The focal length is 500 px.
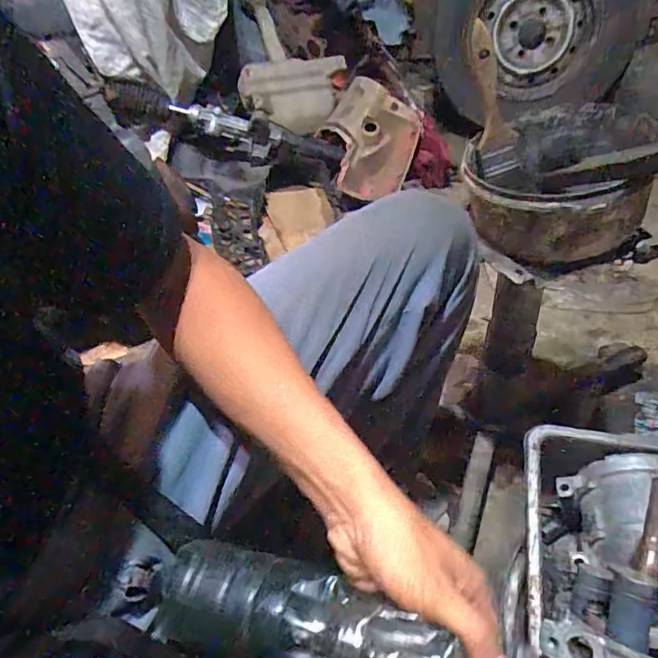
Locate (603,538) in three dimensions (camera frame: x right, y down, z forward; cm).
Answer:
(26.1, 19.8, 47.6)

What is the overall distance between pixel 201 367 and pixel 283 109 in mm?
1088

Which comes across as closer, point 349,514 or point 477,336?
point 349,514

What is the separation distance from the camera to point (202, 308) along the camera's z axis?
1.227 feet

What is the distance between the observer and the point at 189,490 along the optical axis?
0.420 m

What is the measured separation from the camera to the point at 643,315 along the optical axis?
1.009 metres

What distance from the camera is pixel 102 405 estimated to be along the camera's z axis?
433 mm

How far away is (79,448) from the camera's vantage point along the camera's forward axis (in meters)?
0.413

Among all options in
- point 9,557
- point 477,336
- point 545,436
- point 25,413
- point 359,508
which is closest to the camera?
point 359,508

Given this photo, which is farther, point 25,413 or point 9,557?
point 25,413

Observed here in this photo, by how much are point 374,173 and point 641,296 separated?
27.22 inches

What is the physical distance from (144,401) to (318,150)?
983mm

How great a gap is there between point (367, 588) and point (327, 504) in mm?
58

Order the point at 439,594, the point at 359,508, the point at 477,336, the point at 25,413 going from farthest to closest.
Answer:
1. the point at 477,336
2. the point at 25,413
3. the point at 359,508
4. the point at 439,594

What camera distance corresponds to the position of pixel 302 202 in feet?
4.023

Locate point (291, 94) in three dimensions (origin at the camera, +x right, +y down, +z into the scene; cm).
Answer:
(-9.5, -59.2, 127.1)

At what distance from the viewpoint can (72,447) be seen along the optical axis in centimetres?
41.1

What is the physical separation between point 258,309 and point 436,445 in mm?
458

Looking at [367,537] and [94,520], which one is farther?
[94,520]

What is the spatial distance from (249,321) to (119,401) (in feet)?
0.507

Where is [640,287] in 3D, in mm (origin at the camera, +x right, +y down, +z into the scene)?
(657, -87, 1061)

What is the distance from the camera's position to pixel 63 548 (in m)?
0.374

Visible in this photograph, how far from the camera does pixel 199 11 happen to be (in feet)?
3.796
